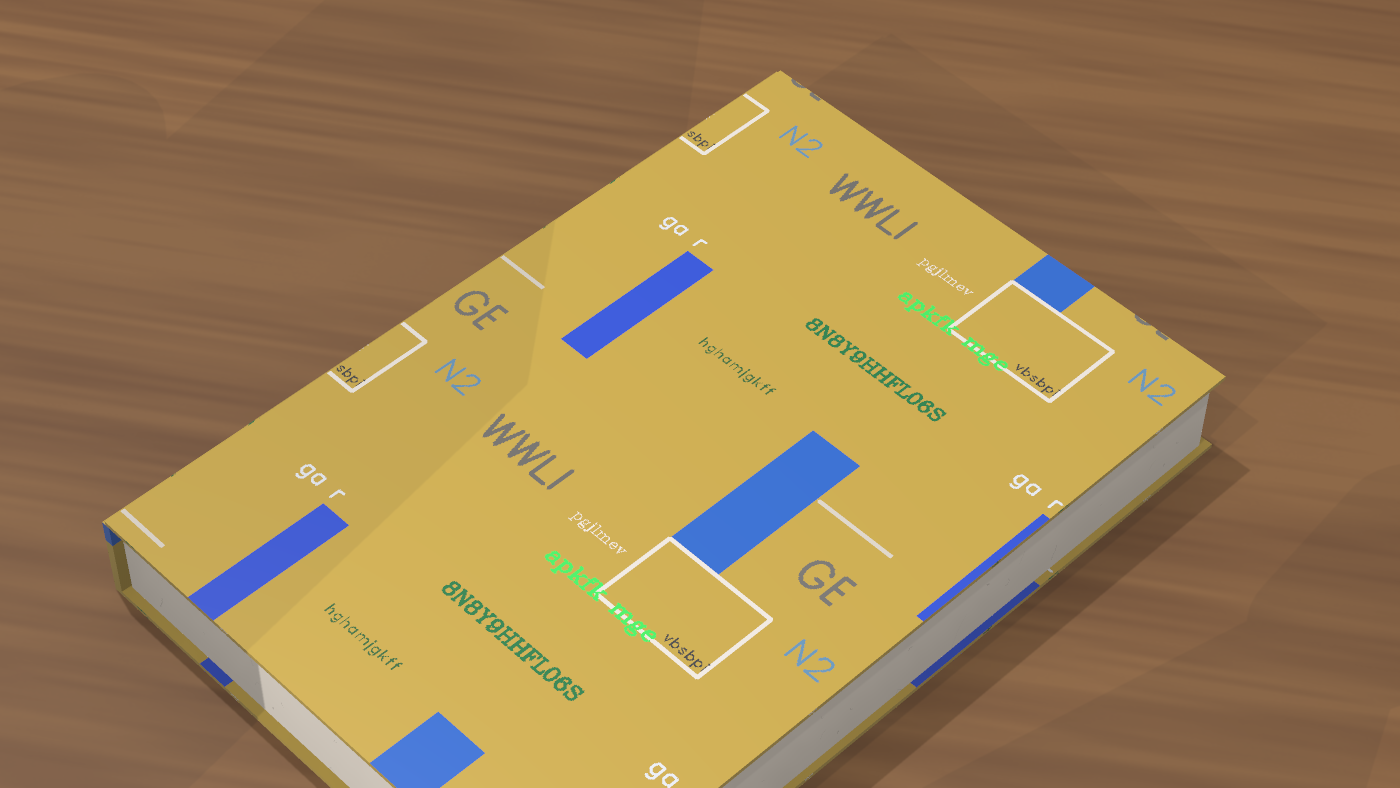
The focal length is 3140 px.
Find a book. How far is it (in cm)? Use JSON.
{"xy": [670, 479], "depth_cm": 56.3}
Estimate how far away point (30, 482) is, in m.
0.59
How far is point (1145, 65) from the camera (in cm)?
66.8
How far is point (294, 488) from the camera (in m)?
0.56
